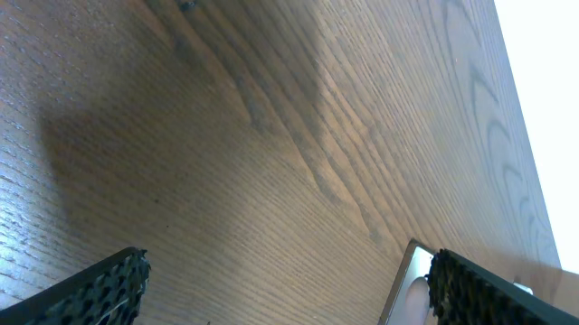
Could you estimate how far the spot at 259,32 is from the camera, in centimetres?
~18.2 cm.
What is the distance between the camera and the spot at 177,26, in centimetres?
~15.3 cm.
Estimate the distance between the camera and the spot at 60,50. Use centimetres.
~12.6 cm.
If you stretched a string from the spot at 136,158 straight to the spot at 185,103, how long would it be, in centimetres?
~3.9 cm.
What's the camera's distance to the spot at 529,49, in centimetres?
~40.2 cm.
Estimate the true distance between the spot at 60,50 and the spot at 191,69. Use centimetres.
~5.7 cm.
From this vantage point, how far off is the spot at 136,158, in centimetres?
~14.9 cm.
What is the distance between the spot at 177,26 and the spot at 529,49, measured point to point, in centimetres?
~47.0 cm.
